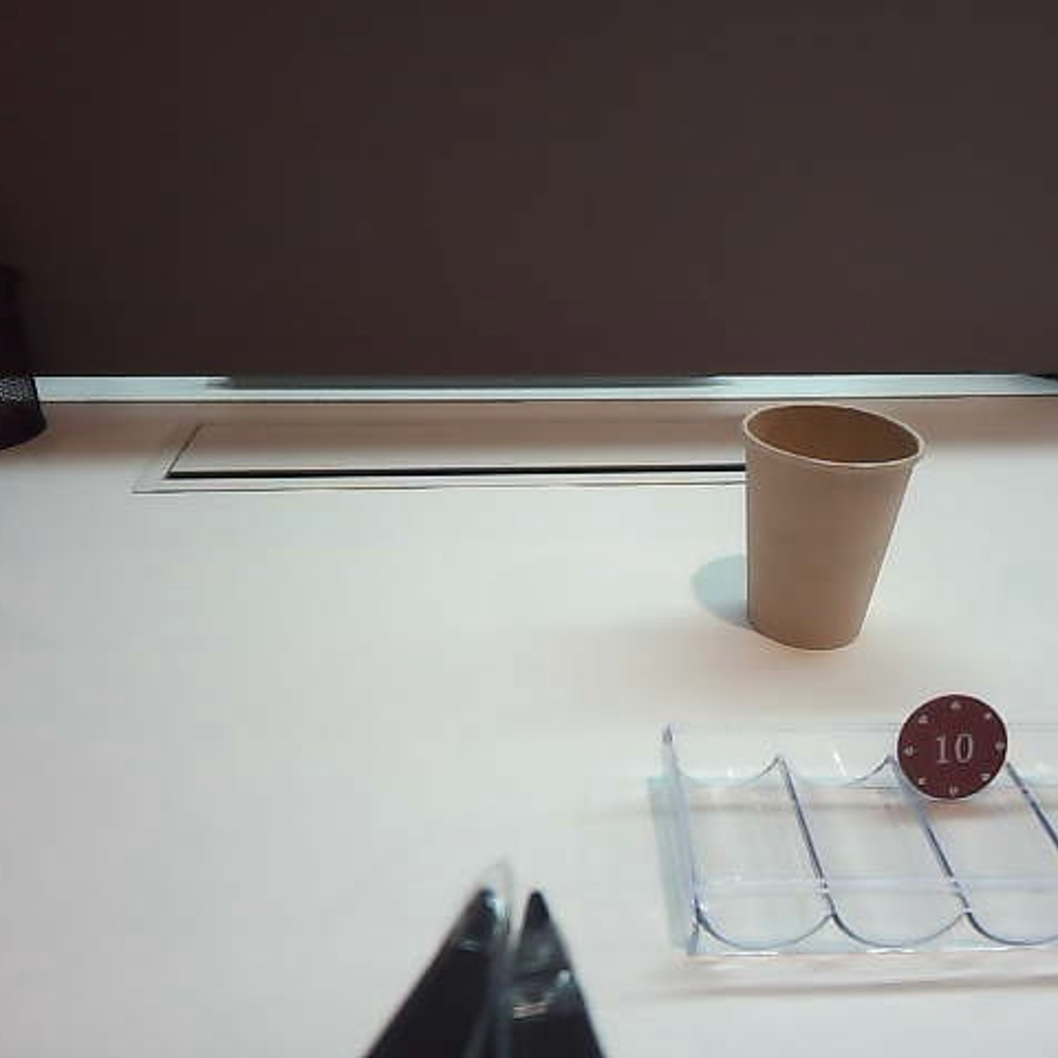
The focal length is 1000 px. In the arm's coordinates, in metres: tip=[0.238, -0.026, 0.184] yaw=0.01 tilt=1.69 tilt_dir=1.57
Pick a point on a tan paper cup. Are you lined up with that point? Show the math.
Tan paper cup: pixel (807, 552)
Spot straight below the gripper: below the image
Error right in the image: about 0.094 m
Error up in the image: about 0.315 m
Image right, in the arm's axes = (cos(yaw), sin(yaw)) = (cos(0.01), sin(0.01)) = (1.000, 0.010)
Image up, in the arm's axes = (-sin(yaw), cos(yaw)) = (-0.010, 1.000)
Move = error right * image right + error up * image up = 0.094 * (1.000, 0.010) + 0.315 * (-0.010, 1.000) = (0.091, 0.316) m
New position = tip + move = (0.238, -0.026) + (0.091, 0.316) = (0.329, 0.290) m
Distance to move = sqrt(0.091^2 + 0.316^2) = 0.329 m
Lined up (within 0.02 m)? 0.329 >= 0.02, so no
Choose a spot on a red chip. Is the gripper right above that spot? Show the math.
Red chip: pixel (953, 737)
Spot straight below the gripper: below the image
Error right in the image: about 0.128 m
Error up in the image: about 0.221 m
Image right, in the arm's axes = (cos(yaw), sin(yaw)) = (cos(0.01), sin(0.01)) = (1.000, 0.010)
Image up, in the arm's axes = (-sin(yaw), cos(yaw)) = (-0.010, 1.000)
Move = error right * image right + error up * image up = 0.128 * (1.000, 0.010) + 0.221 * (-0.010, 1.000) = (0.126, 0.222) m
New position = tip + move = (0.238, -0.026) + (0.126, 0.222) = (0.364, 0.196) m
Distance to move = sqrt(0.126^2 + 0.222^2) = 0.255 m
Lined up (within 0.02 m)? 0.255 >= 0.02, so no
